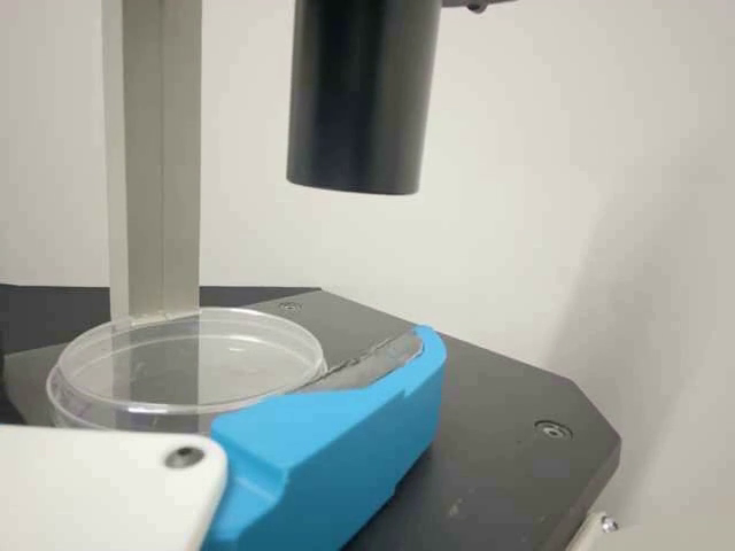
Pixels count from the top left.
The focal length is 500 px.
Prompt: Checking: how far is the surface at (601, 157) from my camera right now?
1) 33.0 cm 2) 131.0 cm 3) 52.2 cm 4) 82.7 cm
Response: 1

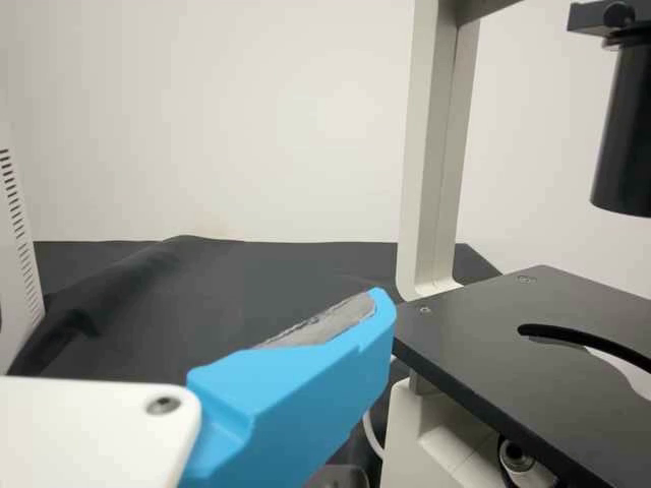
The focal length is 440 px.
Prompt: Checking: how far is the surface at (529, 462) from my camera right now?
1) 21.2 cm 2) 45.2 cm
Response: 1

